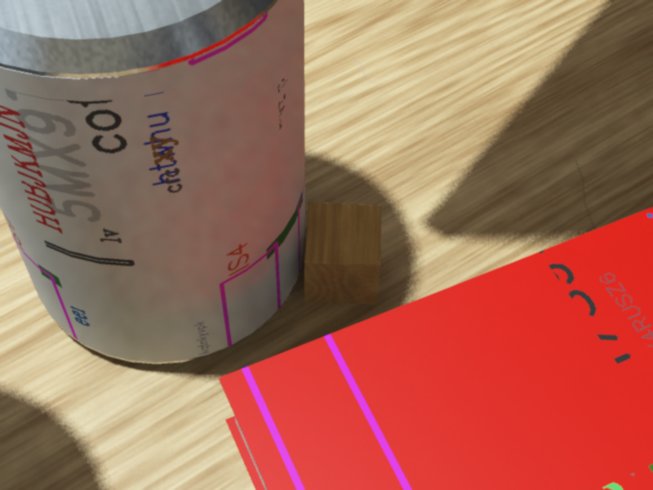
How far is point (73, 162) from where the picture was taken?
0.596 feet

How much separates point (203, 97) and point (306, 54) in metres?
0.14

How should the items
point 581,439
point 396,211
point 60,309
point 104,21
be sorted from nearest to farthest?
point 104,21 → point 581,439 → point 60,309 → point 396,211

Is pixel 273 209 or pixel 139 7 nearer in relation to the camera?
pixel 139 7

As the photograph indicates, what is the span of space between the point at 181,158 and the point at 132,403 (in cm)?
8.4

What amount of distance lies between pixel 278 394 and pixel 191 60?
8.6 centimetres

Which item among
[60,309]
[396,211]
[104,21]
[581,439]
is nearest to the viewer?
[104,21]

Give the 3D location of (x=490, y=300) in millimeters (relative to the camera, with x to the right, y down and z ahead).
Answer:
(40, 13, 236)

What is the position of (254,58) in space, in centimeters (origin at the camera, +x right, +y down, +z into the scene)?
(-1.3, -3.4, 17.7)

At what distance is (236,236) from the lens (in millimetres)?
214

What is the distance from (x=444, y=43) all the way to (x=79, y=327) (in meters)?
0.15

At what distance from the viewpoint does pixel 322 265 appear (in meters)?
0.25

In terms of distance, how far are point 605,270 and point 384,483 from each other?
79mm

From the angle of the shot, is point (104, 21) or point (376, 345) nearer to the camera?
point (104, 21)

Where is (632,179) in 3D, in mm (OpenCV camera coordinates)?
(90, -19, 287)

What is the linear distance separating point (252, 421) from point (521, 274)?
0.247ft

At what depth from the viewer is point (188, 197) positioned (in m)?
0.19

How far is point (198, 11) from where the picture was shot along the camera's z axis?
6.51 inches

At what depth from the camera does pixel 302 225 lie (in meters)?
0.25

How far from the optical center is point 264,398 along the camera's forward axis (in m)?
0.22

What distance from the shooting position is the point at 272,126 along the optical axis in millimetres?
198

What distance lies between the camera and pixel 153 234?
0.20 m
